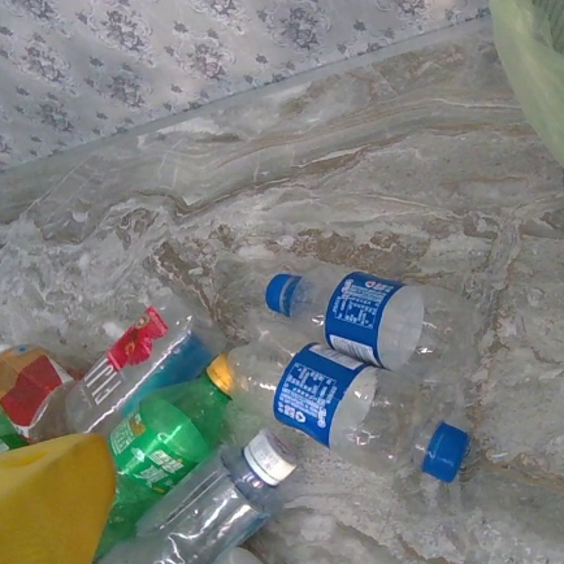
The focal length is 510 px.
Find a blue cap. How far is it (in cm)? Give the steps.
Pixel: (445, 455)
Opposite edges: (434, 475), (457, 429)
Apparent span = sqrt((457 - 434)^2 + (475 - 429)^2) = 51 px
Actual span ≈ 2.8 cm
Distance = focal length * actual span / apparent span = 510 * 2.8 / 51 = 28.0 cm
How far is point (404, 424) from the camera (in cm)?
29.7
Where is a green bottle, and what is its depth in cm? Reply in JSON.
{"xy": [173, 429], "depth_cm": 33.3}
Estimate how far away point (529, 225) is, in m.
0.36
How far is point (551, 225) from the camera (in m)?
0.35
